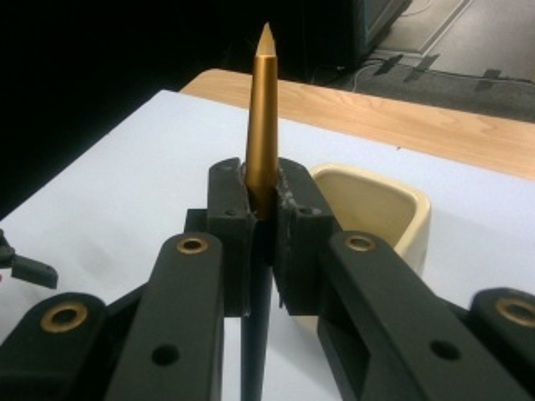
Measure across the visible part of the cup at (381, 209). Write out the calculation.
True size ~ 7.9 cm
Edges: (314, 167), (426, 237)
Size in pixels = sqrt((426 - 314)**2 + (237 - 167)**2) = 132 px
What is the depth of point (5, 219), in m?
0.494
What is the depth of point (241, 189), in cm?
9.6
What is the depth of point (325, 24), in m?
1.519
